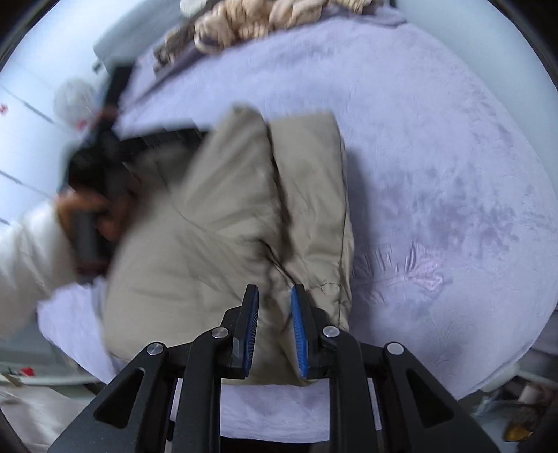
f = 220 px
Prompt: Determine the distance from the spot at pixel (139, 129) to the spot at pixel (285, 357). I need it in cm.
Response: 65.9 cm

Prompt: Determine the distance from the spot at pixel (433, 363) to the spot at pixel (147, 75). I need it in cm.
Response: 126.1 cm

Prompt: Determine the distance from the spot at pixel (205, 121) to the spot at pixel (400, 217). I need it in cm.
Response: 36.4 cm

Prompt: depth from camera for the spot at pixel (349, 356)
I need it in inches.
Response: 2.5 in

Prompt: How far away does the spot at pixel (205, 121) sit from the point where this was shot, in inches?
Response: 13.8 in

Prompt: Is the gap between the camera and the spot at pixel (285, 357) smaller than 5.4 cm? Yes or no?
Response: no

